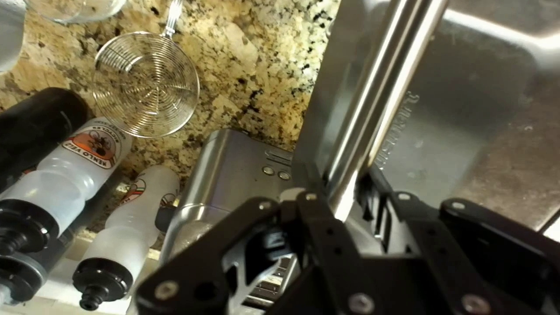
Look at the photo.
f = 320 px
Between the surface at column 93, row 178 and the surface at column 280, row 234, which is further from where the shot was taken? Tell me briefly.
The surface at column 93, row 178 lies farther out.
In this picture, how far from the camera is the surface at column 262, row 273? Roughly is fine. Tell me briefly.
Around 12 cm.
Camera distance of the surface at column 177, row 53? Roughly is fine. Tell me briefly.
It's roughly 44 cm from the lens.
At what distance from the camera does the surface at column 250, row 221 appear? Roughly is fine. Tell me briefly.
Depth: 11 cm.
